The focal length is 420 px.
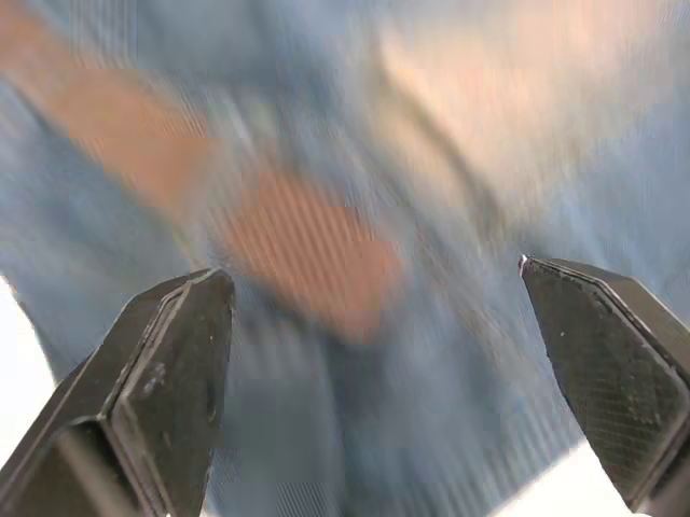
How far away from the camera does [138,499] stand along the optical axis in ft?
0.20

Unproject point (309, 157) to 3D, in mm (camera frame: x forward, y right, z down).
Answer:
(192, -16, -44)

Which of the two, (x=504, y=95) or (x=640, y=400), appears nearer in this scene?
(x=640, y=400)

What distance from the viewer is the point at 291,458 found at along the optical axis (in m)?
0.16

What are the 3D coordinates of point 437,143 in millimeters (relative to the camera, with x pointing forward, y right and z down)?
(185, 41, -49)

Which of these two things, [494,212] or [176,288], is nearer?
[176,288]

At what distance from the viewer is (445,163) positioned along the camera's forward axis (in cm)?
18.2

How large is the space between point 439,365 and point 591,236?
3.09 inches

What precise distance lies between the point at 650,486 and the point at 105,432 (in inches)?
3.14

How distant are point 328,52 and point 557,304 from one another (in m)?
0.16

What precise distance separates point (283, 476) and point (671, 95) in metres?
0.22

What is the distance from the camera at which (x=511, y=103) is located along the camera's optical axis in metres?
0.19

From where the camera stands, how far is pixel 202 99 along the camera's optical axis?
20.9 cm

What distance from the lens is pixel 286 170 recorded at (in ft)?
0.63

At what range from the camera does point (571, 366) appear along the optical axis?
0.271 ft

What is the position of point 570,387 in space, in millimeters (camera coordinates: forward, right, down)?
(84, 45, 27)

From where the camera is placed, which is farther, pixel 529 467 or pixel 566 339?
pixel 529 467

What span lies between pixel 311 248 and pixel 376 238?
0.092 ft

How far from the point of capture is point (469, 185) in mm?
177

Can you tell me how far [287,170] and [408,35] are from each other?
87 mm

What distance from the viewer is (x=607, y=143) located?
17.5 cm
